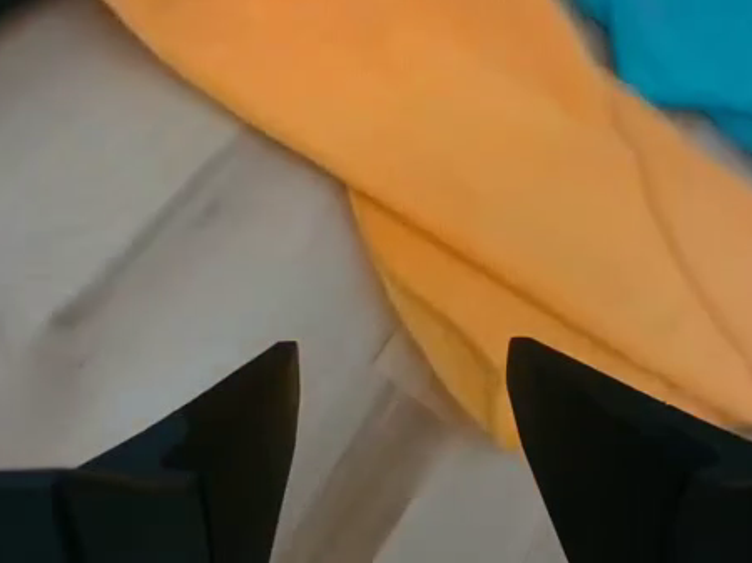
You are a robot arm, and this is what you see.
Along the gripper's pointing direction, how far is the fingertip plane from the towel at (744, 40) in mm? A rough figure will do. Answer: 197
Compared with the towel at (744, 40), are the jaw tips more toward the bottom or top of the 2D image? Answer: bottom
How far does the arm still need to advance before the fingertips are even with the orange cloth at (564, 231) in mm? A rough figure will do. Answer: 107
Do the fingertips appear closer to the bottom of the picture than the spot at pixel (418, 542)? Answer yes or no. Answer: no
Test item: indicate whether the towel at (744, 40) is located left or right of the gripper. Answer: right
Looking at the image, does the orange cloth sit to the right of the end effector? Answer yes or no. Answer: yes
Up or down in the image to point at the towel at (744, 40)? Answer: up
